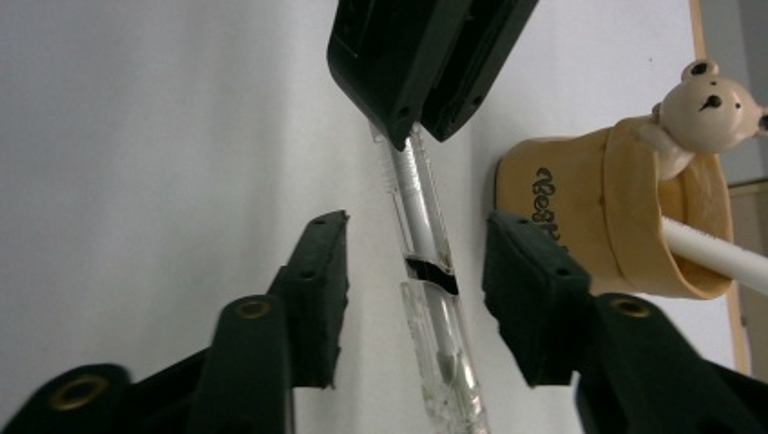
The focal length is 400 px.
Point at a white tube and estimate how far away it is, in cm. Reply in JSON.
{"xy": [739, 264], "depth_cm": 15.2}
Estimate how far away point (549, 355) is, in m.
0.072
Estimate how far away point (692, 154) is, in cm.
14.1
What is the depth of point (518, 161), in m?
0.191
